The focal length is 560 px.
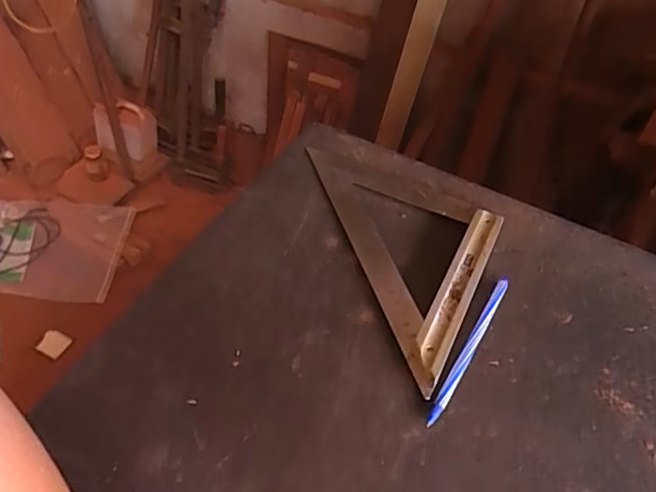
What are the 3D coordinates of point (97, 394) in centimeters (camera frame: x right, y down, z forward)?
(-14.6, 9.3, 35.7)

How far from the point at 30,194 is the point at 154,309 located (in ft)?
4.23

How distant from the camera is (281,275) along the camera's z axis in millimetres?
429

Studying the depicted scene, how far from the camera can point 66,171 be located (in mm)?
1491

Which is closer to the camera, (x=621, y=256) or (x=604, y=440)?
(x=604, y=440)

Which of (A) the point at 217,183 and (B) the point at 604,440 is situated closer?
(B) the point at 604,440

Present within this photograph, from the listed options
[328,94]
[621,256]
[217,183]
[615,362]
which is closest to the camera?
[615,362]

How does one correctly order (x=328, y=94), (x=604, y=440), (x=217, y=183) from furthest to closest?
(x=217, y=183) → (x=328, y=94) → (x=604, y=440)

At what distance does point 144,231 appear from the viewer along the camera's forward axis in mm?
1486

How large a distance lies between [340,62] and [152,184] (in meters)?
0.61

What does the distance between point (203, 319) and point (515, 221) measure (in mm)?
279

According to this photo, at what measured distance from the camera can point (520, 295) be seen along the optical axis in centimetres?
43.5

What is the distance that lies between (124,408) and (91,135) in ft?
4.23

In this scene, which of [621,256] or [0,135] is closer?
[621,256]

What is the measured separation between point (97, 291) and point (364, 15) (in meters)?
0.89

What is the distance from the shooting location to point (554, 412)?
37.2 cm

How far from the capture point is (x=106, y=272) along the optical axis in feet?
4.46

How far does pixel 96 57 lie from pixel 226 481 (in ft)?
4.38

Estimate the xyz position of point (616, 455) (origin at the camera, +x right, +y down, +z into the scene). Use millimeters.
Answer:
(186, 135, 355)

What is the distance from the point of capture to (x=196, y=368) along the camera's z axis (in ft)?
1.22

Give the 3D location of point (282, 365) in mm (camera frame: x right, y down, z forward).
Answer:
(-30, 81, 379)

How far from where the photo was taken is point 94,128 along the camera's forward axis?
1.48m

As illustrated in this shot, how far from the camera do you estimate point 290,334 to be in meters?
0.39
